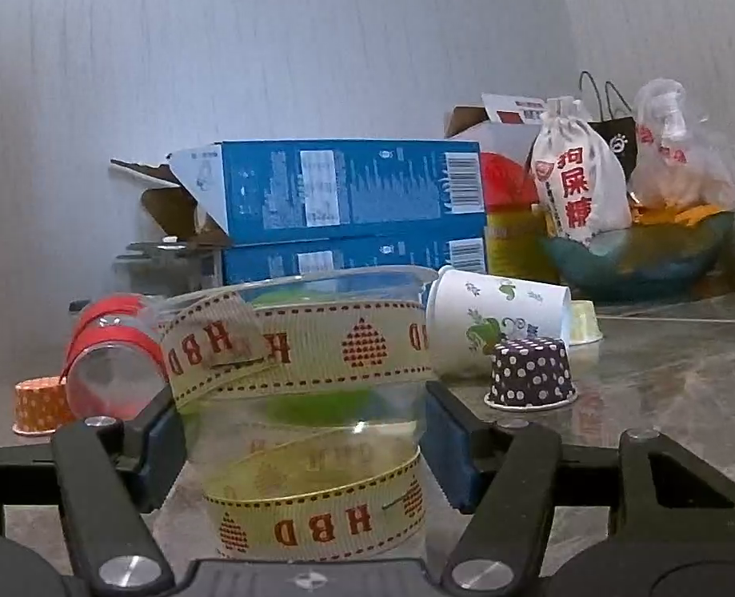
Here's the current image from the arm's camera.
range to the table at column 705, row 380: 27.3 cm
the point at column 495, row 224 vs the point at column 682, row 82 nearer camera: The point at column 495, row 224
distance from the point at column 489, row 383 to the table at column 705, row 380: 12.6 cm
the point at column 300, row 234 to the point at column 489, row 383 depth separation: 23.7 cm
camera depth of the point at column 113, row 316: 30.6 cm
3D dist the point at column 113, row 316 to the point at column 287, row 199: 29.2 cm
